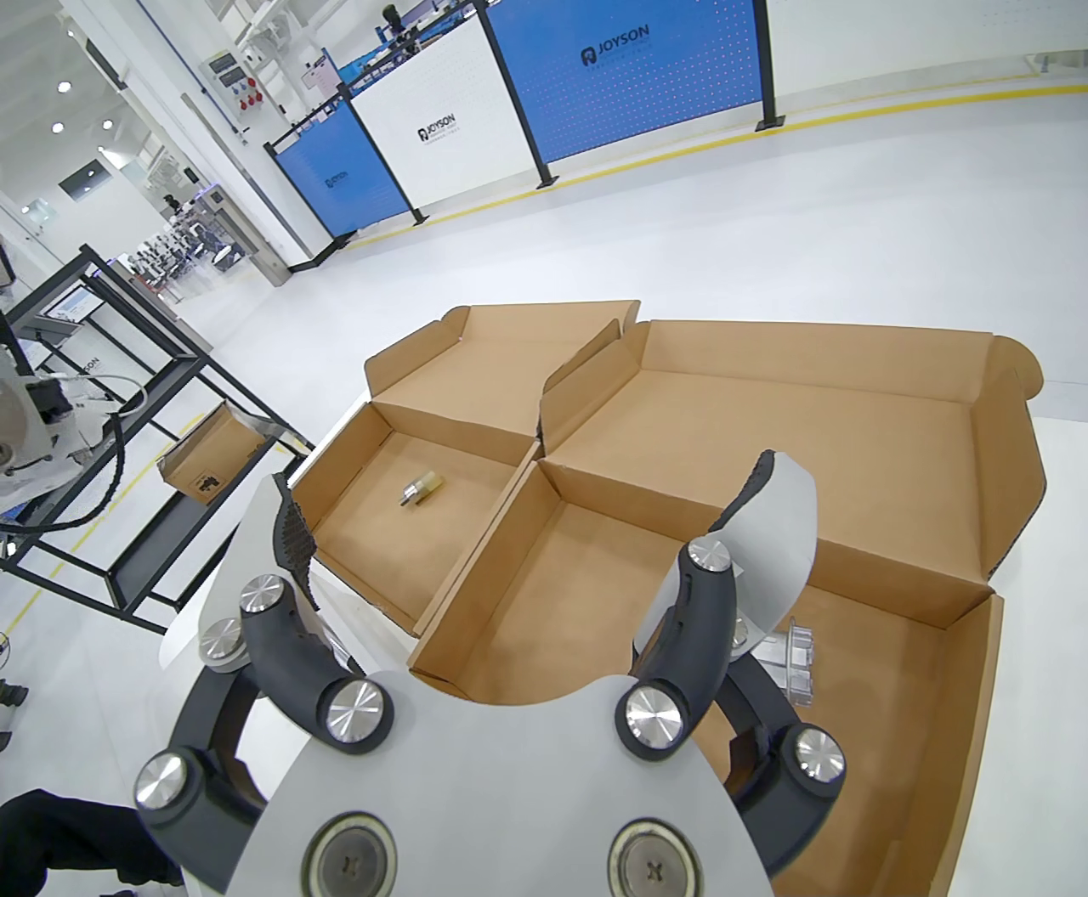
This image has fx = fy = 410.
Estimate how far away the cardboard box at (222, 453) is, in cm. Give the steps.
Physical size ≈ 20.7 cm
Edges: (196, 426), (240, 472)
Size in pixels = √((240 - 196)² + (472 - 426)²) = 64 px
Depth = focal length × physical size / size in pixels = 410 × 20.7 / 64 = 132.6 cm
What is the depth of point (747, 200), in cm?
184.5
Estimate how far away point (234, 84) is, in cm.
289.9
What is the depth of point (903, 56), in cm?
178.4
